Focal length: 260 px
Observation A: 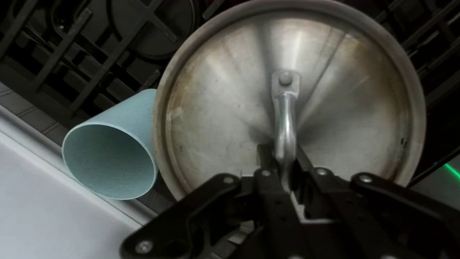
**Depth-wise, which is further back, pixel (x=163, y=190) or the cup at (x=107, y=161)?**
pixel (x=163, y=190)

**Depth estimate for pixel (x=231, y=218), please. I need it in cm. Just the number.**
12.2

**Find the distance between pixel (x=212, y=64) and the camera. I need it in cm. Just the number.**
17.6

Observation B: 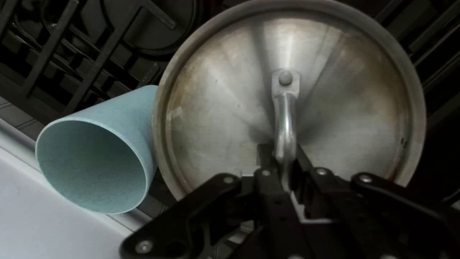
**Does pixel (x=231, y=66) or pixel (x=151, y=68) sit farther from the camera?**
pixel (x=151, y=68)

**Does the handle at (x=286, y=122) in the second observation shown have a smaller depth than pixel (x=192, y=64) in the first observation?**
yes

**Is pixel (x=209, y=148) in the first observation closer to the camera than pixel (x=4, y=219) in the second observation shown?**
yes

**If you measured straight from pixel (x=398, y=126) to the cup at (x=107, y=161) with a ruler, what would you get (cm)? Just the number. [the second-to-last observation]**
27.4

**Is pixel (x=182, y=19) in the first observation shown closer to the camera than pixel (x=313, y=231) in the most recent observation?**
no

